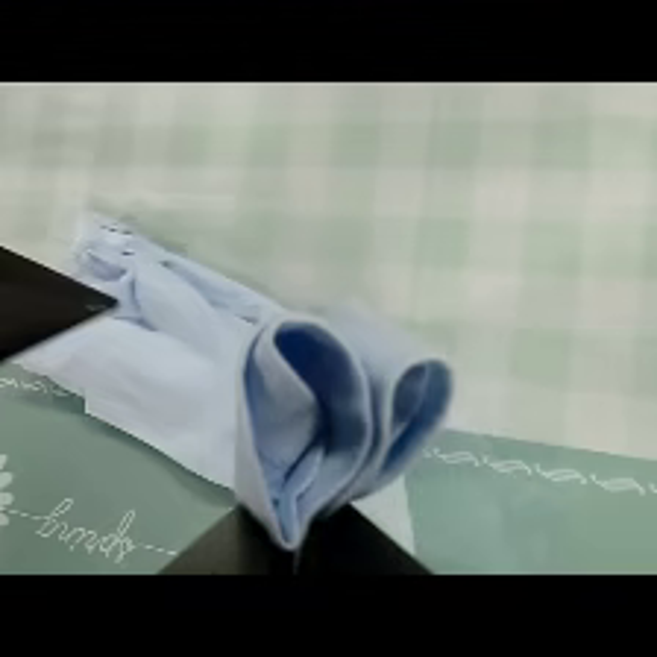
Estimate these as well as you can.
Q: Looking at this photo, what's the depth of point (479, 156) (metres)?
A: The depth is 0.52 metres.
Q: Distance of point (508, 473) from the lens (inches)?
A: Somewhere near 18 inches.
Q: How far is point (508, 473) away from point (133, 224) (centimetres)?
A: Around 39 centimetres.
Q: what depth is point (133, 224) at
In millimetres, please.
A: Point (133, 224) sits about 620 millimetres away.
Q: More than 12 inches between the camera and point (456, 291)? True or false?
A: True.
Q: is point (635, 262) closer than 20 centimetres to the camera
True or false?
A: False.
